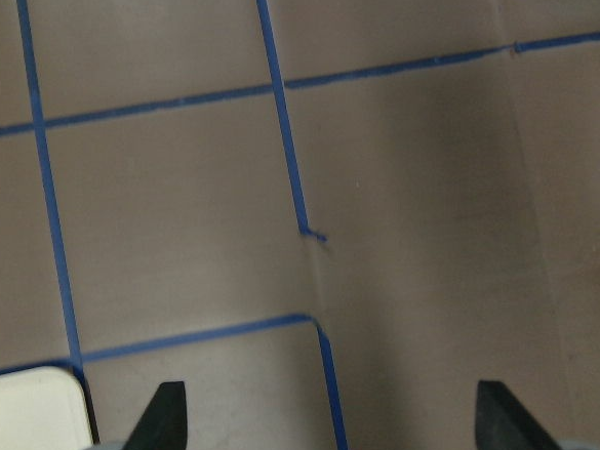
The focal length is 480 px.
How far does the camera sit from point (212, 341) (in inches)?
18.41

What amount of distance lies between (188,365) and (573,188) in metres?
0.43

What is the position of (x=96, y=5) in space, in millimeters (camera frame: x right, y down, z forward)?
(-205, -222, 476)

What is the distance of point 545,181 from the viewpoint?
1.609 feet

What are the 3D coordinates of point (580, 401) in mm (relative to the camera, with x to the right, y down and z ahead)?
(285, 179, 484)

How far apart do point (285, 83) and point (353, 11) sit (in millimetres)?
104

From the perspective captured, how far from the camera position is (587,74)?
1.635 ft

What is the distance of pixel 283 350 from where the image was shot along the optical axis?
47.1 centimetres

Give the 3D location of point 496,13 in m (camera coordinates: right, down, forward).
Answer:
(0.207, -0.222, 0.497)

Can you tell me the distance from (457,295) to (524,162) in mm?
154

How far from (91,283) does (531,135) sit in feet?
1.54

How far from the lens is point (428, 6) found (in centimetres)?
49.3

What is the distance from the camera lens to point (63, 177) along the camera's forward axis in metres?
0.47

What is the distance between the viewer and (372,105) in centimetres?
48.5

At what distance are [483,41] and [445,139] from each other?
0.11 metres

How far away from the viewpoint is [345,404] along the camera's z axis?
47.2 centimetres

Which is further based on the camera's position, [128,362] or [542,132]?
[542,132]

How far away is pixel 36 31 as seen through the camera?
1.550 ft

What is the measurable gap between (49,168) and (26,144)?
0.03m
